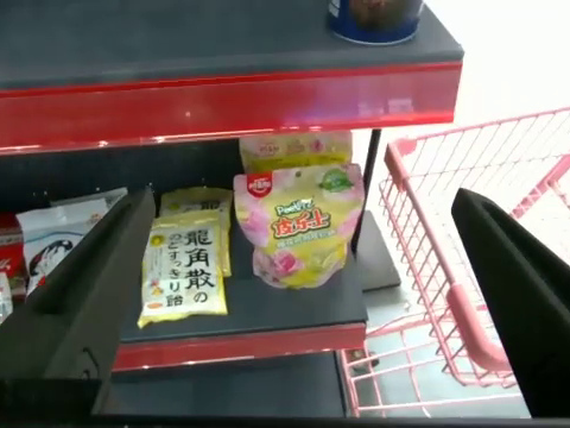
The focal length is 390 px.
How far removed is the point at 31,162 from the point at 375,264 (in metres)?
0.927

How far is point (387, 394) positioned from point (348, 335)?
0.488 m

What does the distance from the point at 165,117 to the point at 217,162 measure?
1.429 feet

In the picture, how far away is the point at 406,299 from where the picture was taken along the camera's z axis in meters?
1.128

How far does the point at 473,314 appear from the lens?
35.0 centimetres

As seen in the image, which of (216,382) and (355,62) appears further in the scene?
(216,382)

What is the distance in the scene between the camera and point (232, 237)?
66.1cm

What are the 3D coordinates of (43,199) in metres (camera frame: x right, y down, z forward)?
(-0.445, -0.027, 0.704)

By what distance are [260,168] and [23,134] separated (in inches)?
14.00

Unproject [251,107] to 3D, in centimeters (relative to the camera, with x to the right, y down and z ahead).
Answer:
(-2.2, -6.9, 25.3)

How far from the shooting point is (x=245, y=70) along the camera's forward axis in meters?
0.245

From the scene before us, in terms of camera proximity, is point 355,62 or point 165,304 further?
point 165,304

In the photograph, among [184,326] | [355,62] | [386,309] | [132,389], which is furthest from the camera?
[386,309]

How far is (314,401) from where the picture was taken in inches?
33.55

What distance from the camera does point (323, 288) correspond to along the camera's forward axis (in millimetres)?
603

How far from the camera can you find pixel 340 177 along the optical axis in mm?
508

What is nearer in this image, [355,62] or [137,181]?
[355,62]

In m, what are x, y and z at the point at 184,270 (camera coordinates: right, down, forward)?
(-0.153, 0.086, 0.593)

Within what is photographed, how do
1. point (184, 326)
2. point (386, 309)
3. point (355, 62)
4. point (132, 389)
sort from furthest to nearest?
point (386, 309), point (132, 389), point (184, 326), point (355, 62)

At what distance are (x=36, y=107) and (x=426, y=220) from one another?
363 mm

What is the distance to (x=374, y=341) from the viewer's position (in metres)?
1.040

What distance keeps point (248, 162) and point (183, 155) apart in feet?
0.498

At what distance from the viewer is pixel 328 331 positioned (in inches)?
22.11
